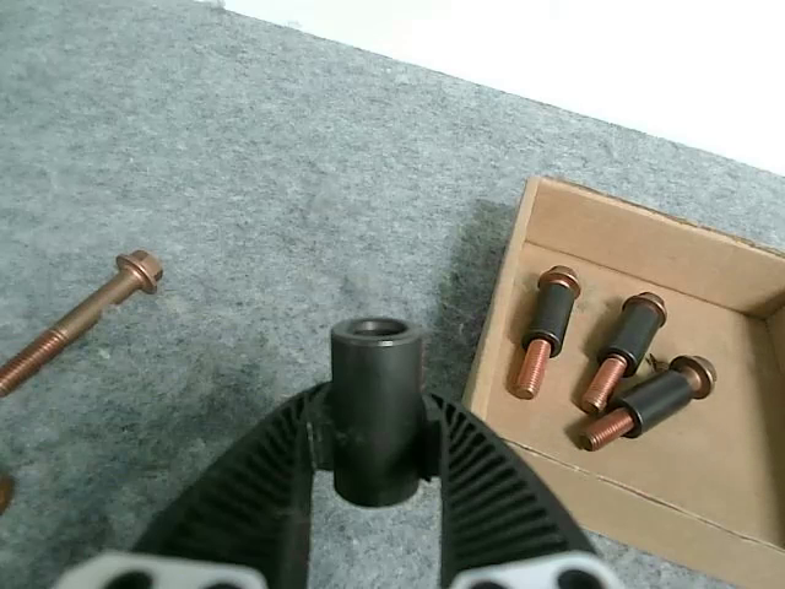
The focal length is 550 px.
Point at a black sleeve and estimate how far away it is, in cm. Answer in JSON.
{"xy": [377, 356], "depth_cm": 10.7}
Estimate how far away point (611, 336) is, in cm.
25.2
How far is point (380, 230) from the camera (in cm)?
28.8
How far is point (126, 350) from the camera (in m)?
0.214
